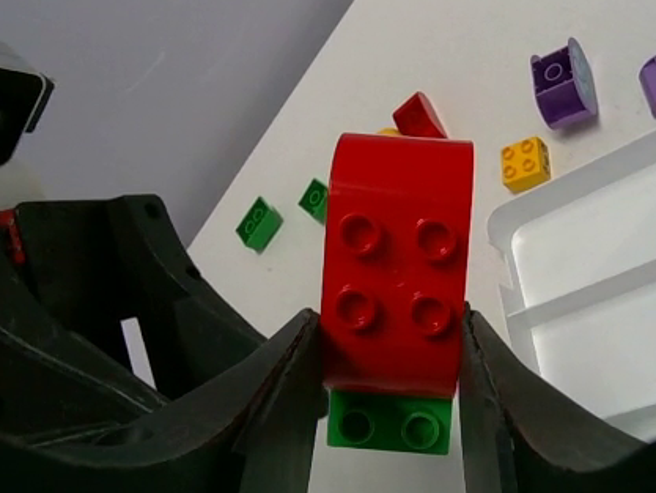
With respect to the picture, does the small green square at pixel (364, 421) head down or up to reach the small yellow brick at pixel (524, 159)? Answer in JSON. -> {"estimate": "up"}
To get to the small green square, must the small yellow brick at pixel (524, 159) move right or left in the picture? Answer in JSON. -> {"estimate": "left"}
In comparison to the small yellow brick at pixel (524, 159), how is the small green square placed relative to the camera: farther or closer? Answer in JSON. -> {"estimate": "closer"}
